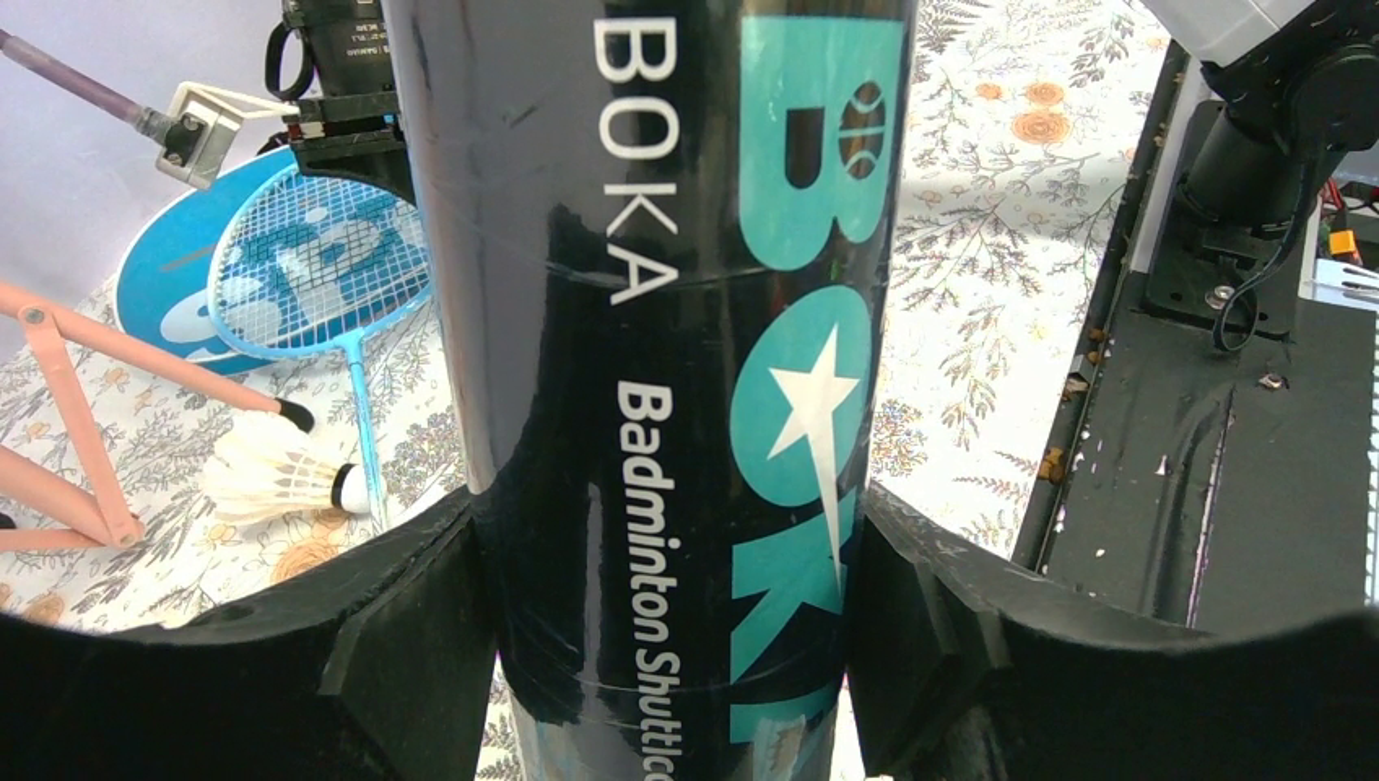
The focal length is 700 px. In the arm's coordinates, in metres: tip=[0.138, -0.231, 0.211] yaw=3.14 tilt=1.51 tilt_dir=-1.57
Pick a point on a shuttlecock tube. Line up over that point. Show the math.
Shuttlecock tube: at (652, 147)
Spot straight below the gripper: (758, 705)
Offset right in the image ≈ 0.013 m (as if seen from straight overhead; perspective puts the point's pixel left of the landing spot)
Offset up in the image ≈ -0.016 m (as if seen from straight overhead; perspective puts the point's pixel above the landing spot)
Image right, in the arm's axes = (cos(yaw), sin(yaw)) = (cos(3.14), sin(3.14)) = (-1.000, 0.002)
Image up, in the arm's axes = (-sin(yaw), cos(yaw)) = (-0.002, -1.000)
Move = offset right · image right + offset up · image up = 0.013 · (-1.000, 0.002) + (-0.016) · (-0.002, -1.000) = (-0.013, 0.016) m
New position = tip + move = (0.138, -0.231) + (-0.013, 0.016) = (0.125, -0.215) m
Distance to move = √((-0.013)² + 0.016²) = 0.021 m
Lined up already (within 0.02 m)? 0.021 ≥ 0.02, so no
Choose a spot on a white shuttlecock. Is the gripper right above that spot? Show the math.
White shuttlecock: at (270, 475)
Spot straight below the gripper: (758, 705)
Offset right in the image ≈ -0.251 m
Offset up in the image ≈ 0.115 m
Image right, in the arm's axes = (cos(yaw), sin(yaw)) = (cos(3.14), sin(3.14)) = (-1.000, 0.002)
Image up, in the arm's axes = (-sin(yaw), cos(yaw)) = (-0.002, -1.000)
Move = offset right · image right + offset up · image up = -0.251 · (-1.000, 0.002) + 0.115 · (-0.002, -1.000) = (0.251, -0.116) m
New position = tip + move = (0.138, -0.231) + (0.251, -0.116) = (0.389, -0.347) m
Distance to move = √(0.251² + (-0.116)²) = 0.277 m
Lined up (within 0.02 m)? 0.277 ≥ 0.02, so no
